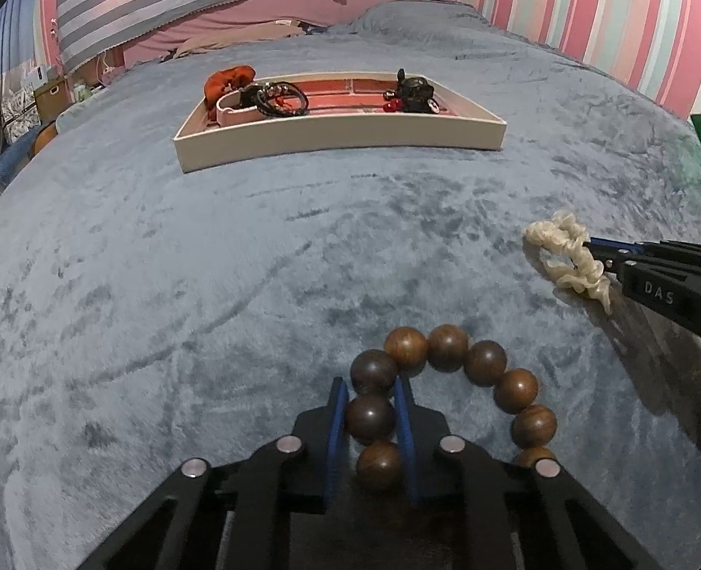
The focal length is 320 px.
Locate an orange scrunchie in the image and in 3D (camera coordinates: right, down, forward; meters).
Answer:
(227, 80), at (-0.163, -0.267, 0.326)

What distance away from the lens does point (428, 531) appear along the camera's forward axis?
87 mm

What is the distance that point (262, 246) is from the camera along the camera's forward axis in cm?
18.1

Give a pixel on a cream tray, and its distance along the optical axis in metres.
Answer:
(337, 139), 0.262 metres

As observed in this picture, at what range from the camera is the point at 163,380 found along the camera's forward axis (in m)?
0.125

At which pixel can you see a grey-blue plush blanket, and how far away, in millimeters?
(214, 272), 168 millimeters

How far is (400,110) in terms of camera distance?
0.357m

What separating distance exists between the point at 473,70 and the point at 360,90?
0.408 meters

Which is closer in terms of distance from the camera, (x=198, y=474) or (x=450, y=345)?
(x=198, y=474)

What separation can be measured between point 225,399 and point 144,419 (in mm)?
44

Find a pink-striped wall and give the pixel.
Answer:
(623,27)

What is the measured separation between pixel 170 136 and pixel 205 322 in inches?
12.40

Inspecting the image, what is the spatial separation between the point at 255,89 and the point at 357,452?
0.394 meters

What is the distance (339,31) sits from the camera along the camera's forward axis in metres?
1.232

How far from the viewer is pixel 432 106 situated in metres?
0.362

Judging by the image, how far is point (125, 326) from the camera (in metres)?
0.143

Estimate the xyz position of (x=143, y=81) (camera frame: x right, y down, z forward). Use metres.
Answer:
(-0.707, -0.695, 0.721)

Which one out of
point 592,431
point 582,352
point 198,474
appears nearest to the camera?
point 198,474

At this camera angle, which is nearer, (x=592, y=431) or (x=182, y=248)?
(x=592, y=431)

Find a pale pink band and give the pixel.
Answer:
[232, 115]

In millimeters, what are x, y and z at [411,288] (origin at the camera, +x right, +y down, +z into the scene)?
(32, 2, 164)

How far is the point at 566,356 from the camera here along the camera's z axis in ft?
0.451
